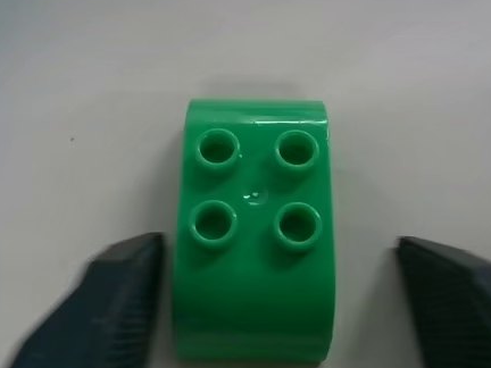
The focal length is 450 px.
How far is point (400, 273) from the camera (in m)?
0.10
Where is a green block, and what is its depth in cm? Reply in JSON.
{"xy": [255, 245], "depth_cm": 8.3}
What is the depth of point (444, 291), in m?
0.08
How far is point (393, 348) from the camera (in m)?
0.09
